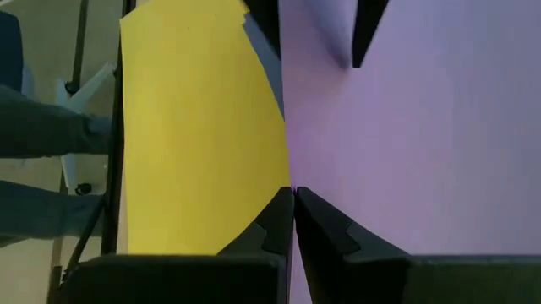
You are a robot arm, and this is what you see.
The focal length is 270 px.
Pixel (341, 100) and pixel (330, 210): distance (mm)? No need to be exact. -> ~80mm.
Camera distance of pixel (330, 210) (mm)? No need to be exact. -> ~81mm.
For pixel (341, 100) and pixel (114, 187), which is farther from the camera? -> Pixel (114, 187).
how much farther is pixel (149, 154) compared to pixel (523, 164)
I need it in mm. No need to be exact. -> ~97mm.
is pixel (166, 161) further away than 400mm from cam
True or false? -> False.
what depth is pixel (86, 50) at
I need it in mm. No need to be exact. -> ~1441mm.
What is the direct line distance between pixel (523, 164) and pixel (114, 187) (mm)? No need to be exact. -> ~316mm.
